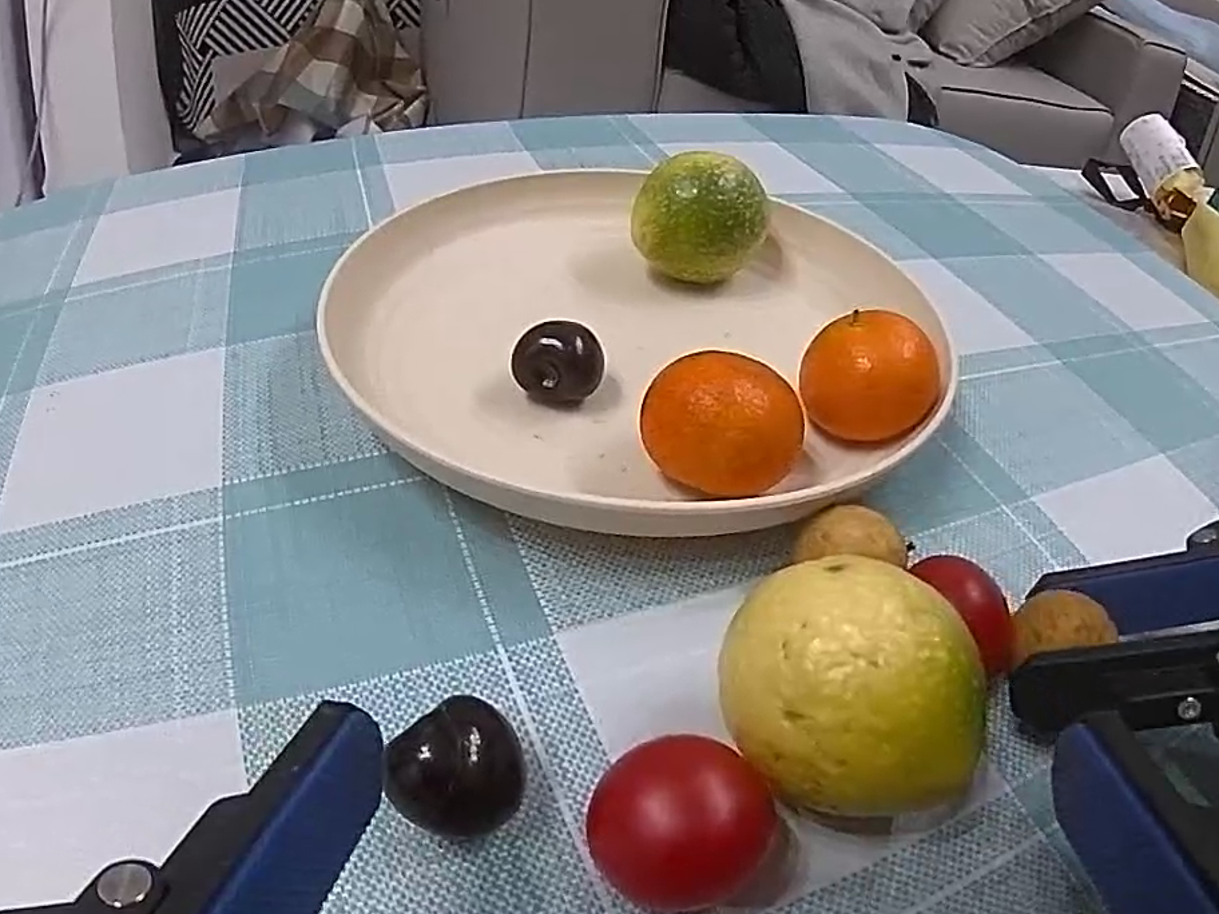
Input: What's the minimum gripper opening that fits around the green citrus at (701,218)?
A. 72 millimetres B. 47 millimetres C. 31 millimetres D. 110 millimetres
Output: B.
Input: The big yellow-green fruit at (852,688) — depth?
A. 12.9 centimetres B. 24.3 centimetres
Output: A.
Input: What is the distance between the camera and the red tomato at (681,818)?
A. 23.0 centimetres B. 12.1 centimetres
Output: B.
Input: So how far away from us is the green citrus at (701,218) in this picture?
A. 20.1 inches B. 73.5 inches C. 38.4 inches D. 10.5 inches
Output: D.
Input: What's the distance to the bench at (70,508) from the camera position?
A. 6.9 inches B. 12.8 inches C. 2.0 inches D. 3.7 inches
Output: A.
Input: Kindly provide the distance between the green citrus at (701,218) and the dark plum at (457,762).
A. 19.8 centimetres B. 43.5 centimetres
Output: A.
